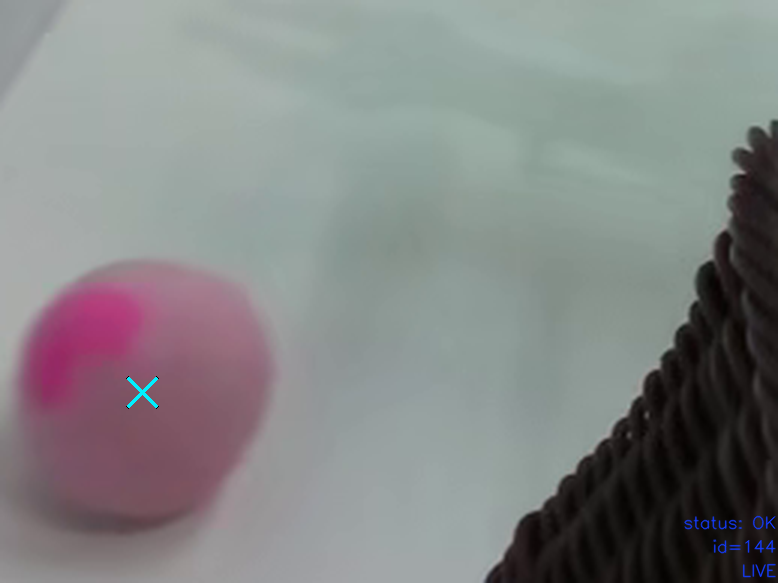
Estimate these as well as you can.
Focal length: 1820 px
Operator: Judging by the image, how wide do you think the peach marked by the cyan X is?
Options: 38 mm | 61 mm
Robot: 61 mm
